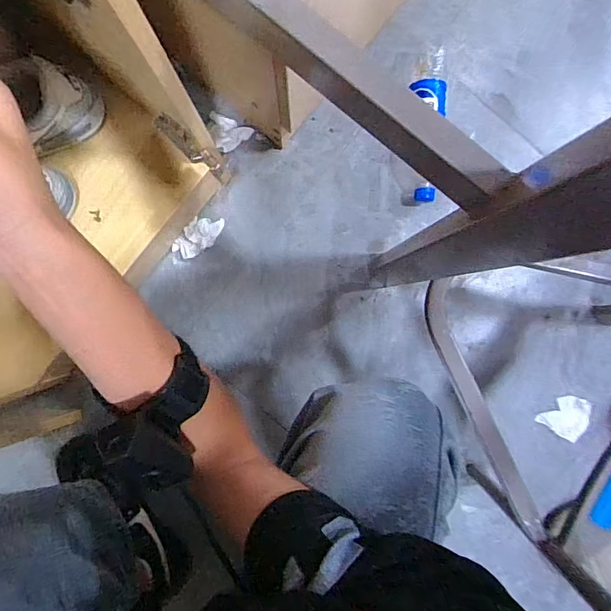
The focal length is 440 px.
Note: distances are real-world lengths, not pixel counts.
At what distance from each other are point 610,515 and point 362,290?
0.409 m

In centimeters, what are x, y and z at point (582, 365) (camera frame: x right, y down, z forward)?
(43.5, 9.4, 69.5)

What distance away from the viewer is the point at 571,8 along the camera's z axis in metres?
0.687

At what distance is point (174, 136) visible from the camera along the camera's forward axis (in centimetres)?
51.9

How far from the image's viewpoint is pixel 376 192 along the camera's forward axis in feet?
2.244

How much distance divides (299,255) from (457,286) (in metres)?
0.250

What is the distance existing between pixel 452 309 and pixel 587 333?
0.220 metres

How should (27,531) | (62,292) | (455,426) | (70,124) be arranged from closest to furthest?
(62,292), (27,531), (70,124), (455,426)

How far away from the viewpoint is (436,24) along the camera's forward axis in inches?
27.07

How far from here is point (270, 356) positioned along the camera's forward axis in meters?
0.692

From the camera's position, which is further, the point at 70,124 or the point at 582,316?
the point at 582,316

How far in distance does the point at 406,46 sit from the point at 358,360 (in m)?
0.491

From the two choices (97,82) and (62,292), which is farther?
(97,82)

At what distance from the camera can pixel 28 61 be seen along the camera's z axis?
0.472 metres

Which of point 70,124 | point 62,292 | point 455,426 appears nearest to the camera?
point 62,292

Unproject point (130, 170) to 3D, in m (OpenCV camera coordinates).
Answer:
(-0.233, -0.180, 0.588)

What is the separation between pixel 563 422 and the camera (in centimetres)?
68.5

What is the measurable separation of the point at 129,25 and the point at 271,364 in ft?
1.592

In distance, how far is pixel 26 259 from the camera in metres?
0.243

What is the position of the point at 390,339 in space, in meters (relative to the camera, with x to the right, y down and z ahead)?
(0.134, 0.053, 0.695)

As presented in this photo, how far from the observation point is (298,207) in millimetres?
692

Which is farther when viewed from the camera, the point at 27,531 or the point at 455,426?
the point at 455,426

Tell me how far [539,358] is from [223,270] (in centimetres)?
51.2
